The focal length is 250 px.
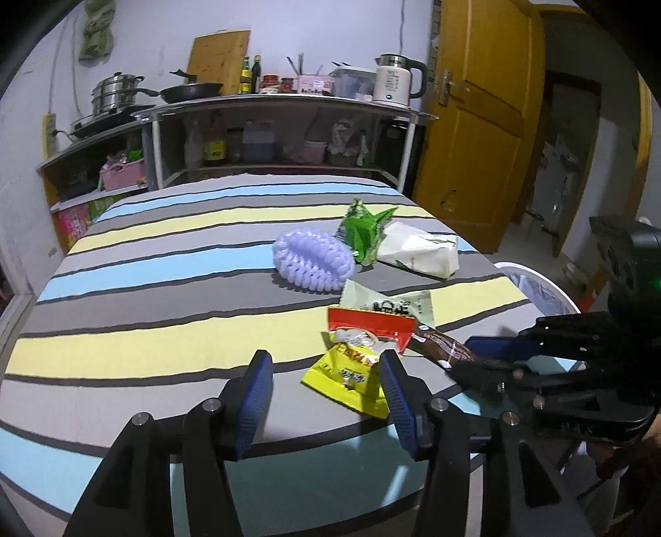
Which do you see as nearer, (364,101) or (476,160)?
(364,101)

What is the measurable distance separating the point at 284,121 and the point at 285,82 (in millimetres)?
216

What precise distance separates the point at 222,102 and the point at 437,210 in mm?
1111

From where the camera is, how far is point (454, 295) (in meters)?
0.229

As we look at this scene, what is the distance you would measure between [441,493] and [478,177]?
4.802 ft

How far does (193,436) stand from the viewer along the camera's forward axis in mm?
58

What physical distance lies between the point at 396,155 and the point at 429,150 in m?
0.213

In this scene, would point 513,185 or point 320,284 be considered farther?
point 513,185

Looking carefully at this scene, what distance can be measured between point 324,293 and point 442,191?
1.181 m

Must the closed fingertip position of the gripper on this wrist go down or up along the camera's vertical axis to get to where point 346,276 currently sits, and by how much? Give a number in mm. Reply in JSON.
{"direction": "up", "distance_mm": 44}

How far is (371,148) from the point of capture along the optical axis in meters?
1.197

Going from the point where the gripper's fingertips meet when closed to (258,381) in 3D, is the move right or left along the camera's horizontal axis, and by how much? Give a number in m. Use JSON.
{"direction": "left", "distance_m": 0.028}

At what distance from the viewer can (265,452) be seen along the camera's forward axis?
108mm

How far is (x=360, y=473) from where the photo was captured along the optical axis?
104 millimetres

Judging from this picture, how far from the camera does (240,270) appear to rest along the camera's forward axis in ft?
0.739

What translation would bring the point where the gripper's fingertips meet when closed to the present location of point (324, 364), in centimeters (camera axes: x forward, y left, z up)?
(1.6, 0.2, -1.0)

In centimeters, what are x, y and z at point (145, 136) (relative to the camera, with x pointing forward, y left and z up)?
(63.4, 68.2, 57.0)

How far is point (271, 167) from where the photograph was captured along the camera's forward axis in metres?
1.088

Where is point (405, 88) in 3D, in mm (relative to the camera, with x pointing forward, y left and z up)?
(711, -296, 764)

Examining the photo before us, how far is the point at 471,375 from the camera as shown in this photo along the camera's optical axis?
0.467 feet

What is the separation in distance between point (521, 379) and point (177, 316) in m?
0.239

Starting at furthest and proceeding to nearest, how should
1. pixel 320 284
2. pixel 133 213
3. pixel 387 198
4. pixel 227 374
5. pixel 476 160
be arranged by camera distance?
pixel 476 160 → pixel 387 198 → pixel 133 213 → pixel 320 284 → pixel 227 374

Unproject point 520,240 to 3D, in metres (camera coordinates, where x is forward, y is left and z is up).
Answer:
(1.878, -1.833, 0.464)

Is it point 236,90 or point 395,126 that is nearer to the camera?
point 236,90

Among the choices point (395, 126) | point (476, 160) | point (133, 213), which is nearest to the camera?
point (133, 213)

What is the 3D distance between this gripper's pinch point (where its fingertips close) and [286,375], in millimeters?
36

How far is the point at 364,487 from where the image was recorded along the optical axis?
98 mm
